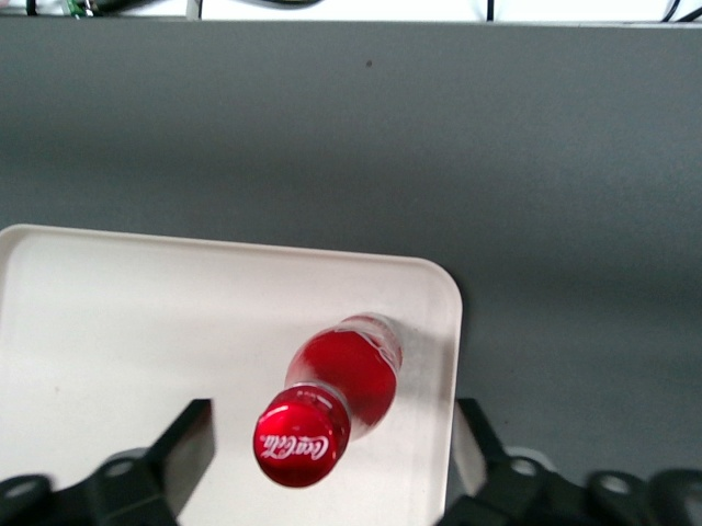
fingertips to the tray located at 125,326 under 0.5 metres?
yes

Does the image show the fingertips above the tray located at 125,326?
no

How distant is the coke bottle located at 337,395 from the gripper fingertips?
1.1 centimetres

